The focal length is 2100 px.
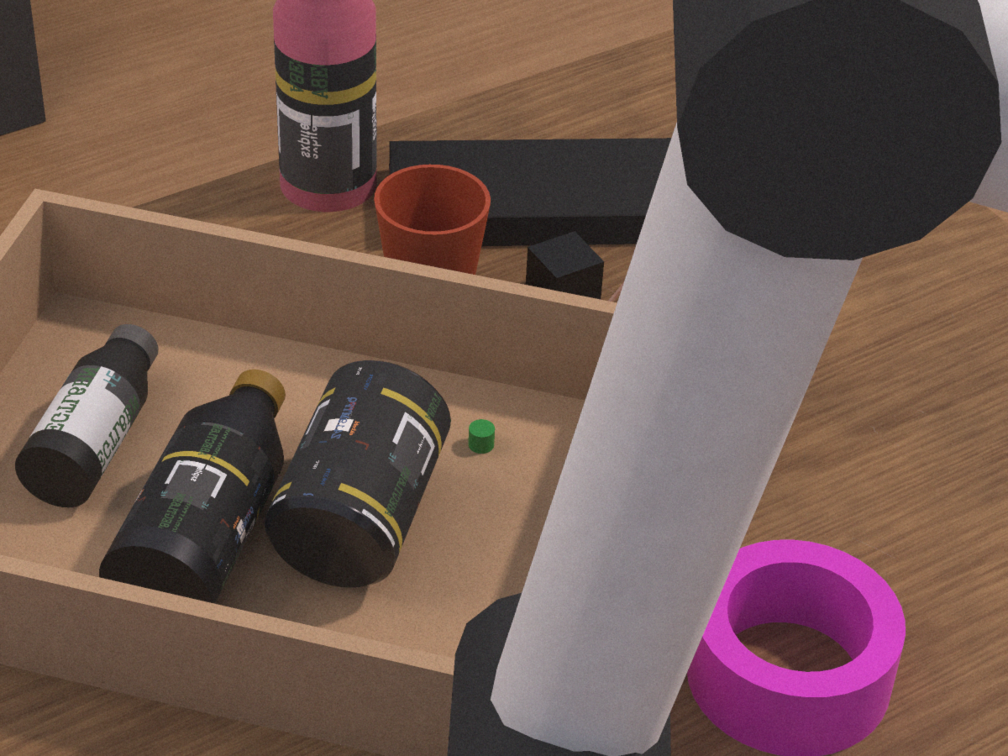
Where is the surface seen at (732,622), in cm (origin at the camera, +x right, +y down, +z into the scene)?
(12.3, 13.1, 112.8)

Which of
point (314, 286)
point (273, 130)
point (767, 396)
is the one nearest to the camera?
point (767, 396)

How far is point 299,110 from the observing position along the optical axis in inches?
53.54

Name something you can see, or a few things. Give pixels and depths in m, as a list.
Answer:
- block [565,266]: 1.319 m
- bottle [88,419]: 1.183 m

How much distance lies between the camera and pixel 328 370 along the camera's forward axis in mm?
1287

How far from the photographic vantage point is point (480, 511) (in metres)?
1.201

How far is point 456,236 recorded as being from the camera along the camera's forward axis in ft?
4.170

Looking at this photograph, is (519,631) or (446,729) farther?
(446,729)

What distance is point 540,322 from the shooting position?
1244mm

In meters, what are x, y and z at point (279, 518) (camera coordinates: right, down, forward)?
(-0.120, 0.075, 1.118)

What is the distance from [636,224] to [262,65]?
1.383 m

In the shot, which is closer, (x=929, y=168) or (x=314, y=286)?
(x=929, y=168)

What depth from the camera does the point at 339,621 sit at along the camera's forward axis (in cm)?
113.5

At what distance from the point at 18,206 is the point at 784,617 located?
151.3 cm

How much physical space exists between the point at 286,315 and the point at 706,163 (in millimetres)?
709

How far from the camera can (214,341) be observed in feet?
4.274

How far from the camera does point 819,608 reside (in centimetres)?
113.6

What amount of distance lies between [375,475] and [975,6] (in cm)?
56.8
